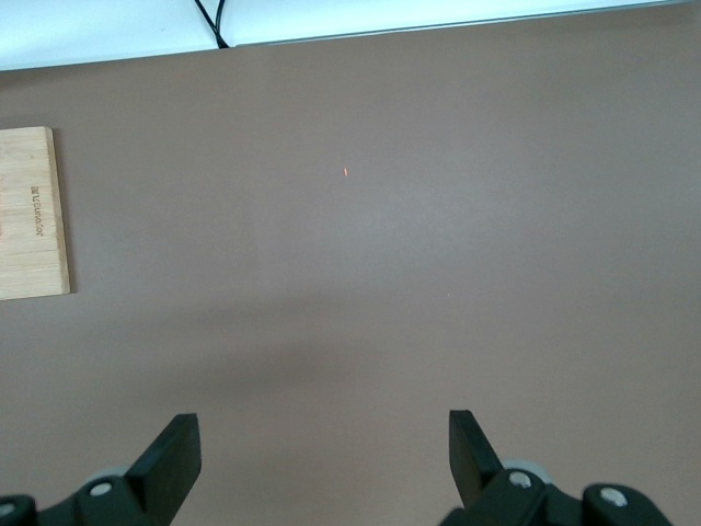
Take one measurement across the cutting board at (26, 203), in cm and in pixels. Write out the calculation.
Physical span: about 23.7 cm
Opposite edges: (20, 128), (35, 296)
Span in pixels = sqrt((35 - 20)^2 + (296 - 128)^2) = 169 px
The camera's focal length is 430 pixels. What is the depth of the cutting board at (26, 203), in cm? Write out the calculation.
Distance from the camera = focal length * physical span / span in pixels = 430 * 23.7 / 169 = 60.3 cm
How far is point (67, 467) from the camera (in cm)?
61.6
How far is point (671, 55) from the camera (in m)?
0.61
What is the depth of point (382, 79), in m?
0.61
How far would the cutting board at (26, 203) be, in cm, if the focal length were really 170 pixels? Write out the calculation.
Distance from the camera = focal length * physical span / span in pixels = 170 * 23.7 / 169 = 23.8 cm
